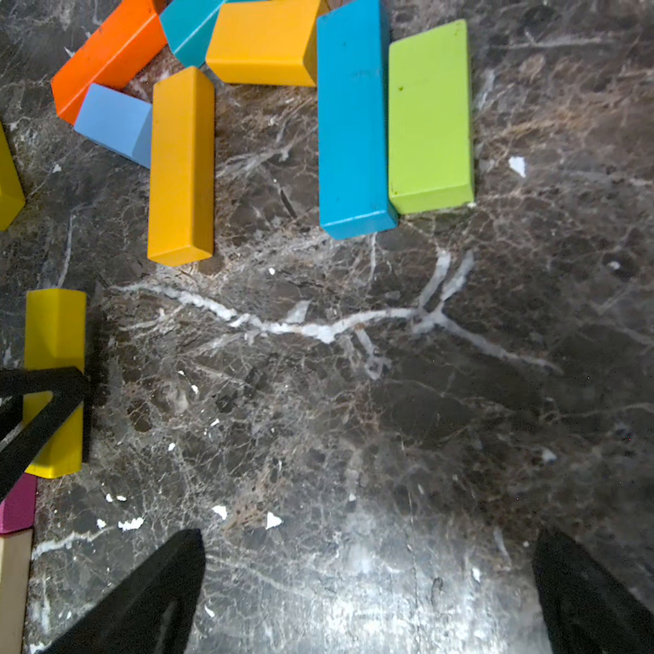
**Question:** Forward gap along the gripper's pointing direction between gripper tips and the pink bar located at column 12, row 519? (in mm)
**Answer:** Around 77 millimeters forward.

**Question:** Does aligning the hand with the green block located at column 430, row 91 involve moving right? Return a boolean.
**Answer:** true

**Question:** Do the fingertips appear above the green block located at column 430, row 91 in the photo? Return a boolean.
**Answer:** False.

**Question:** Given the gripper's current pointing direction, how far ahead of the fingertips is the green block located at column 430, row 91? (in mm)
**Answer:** 98 millimeters from the fingertips.

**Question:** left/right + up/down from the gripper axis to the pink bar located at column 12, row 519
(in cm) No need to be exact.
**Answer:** Go 20 centimeters to the left and 9 centimeters down.

